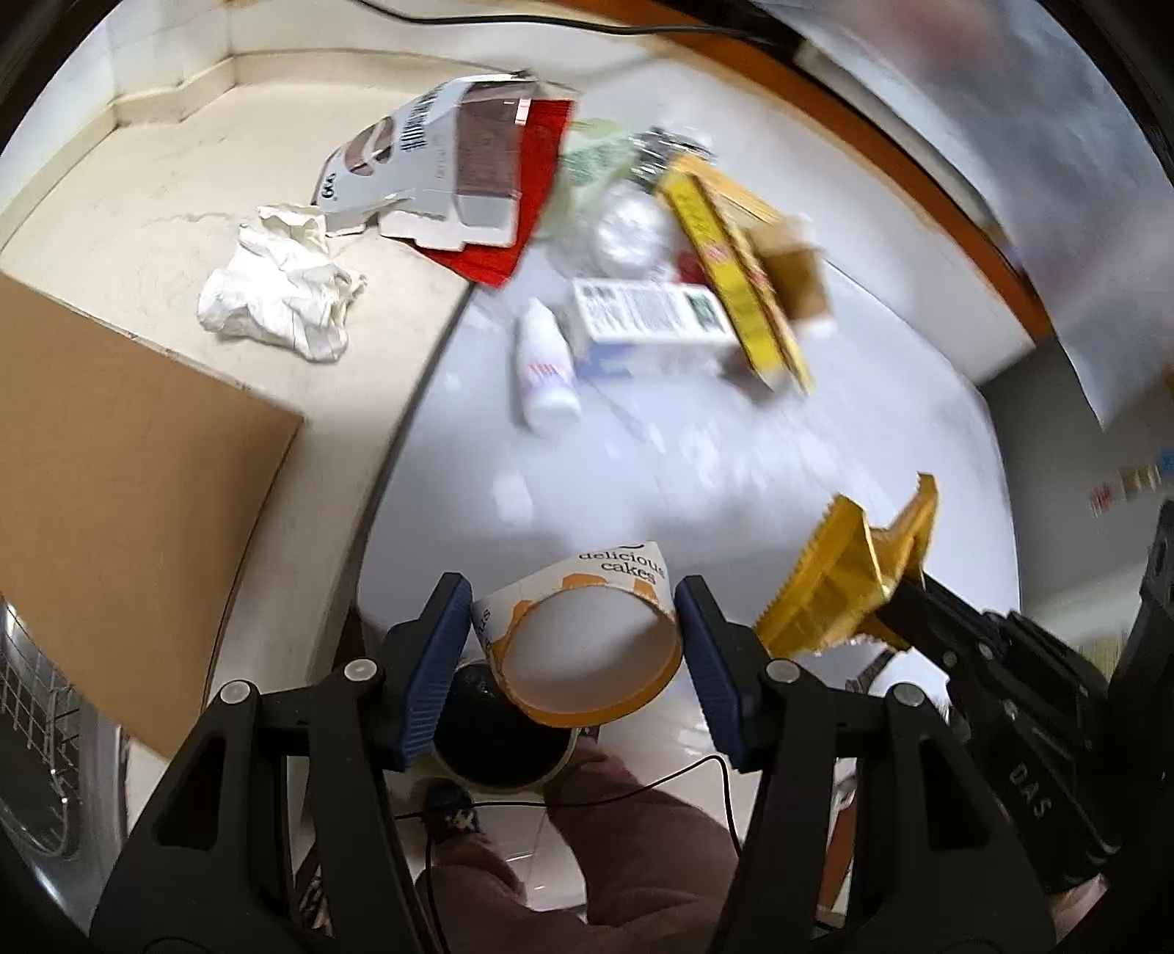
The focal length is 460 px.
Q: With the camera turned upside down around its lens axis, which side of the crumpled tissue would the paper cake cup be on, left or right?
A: left
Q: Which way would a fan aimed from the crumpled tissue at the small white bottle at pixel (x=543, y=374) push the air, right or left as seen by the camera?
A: right
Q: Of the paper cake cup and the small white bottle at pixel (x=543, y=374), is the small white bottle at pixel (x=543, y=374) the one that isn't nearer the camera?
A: yes
